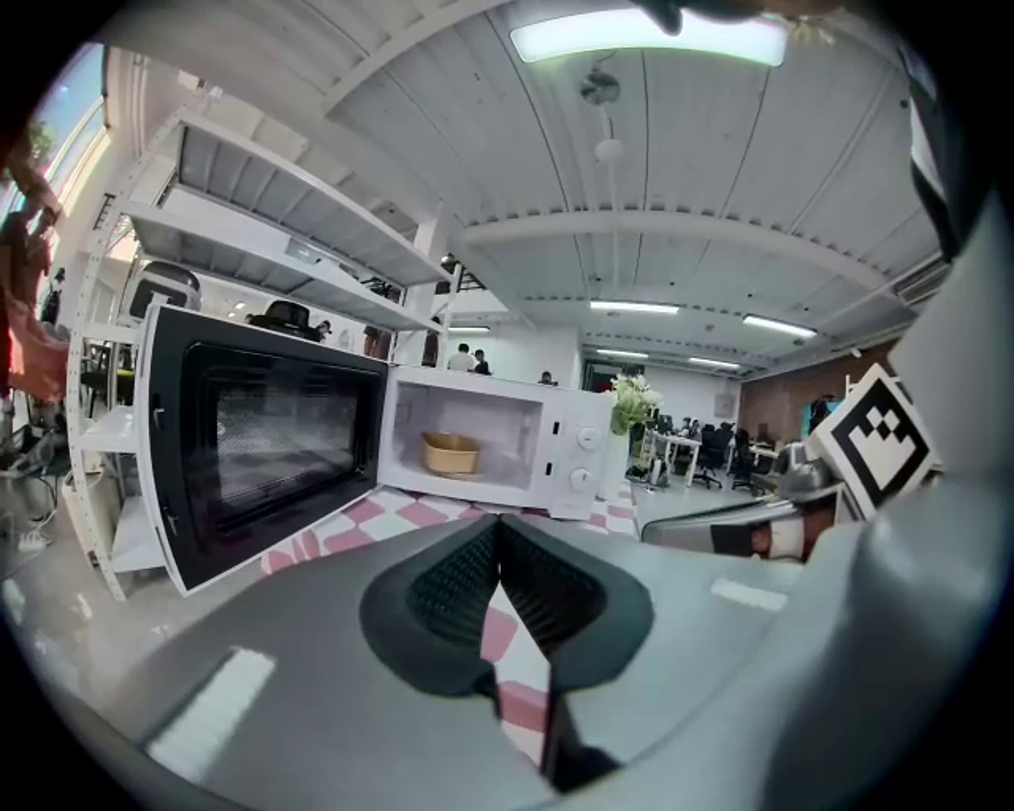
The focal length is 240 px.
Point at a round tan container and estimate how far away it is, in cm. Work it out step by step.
Pixel: (450, 456)
Edges: (423, 453), (479, 453)
Size in the image = 479 - 423 = 56 px
Actual size ≈ 11.0 cm
Distance from the camera = focal length · actual size / size in the image = 240 · 11.0 / 56 = 47.1 cm
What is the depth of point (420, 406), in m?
0.65
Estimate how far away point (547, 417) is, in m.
0.43
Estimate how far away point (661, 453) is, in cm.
393.6
